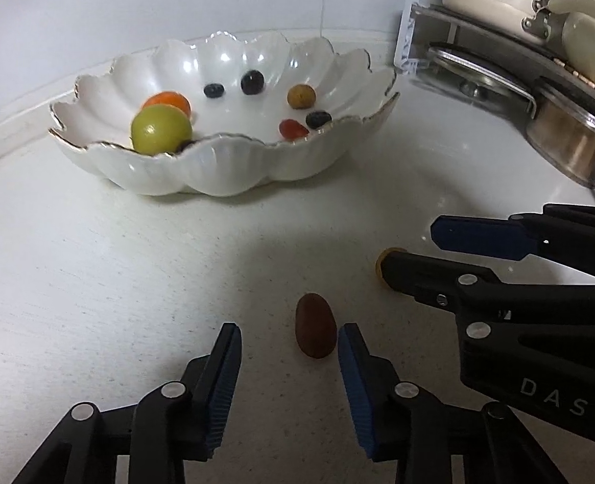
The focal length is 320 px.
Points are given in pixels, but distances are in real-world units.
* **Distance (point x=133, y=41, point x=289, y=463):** 43.3cm.
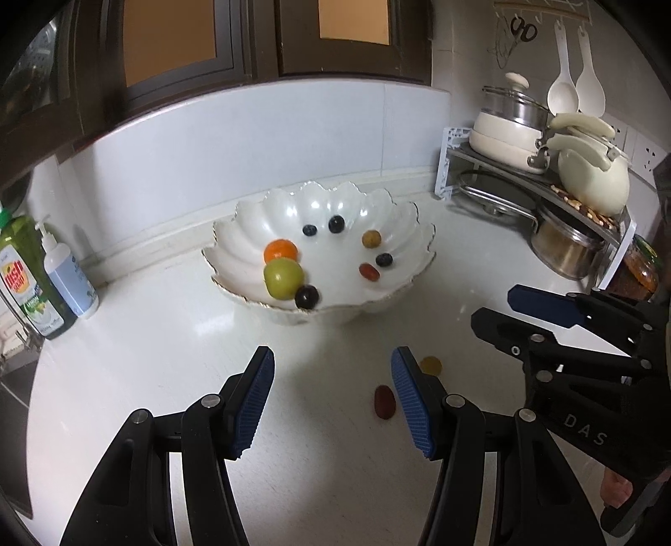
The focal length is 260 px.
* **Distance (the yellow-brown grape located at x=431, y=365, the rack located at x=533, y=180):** 36.9cm.
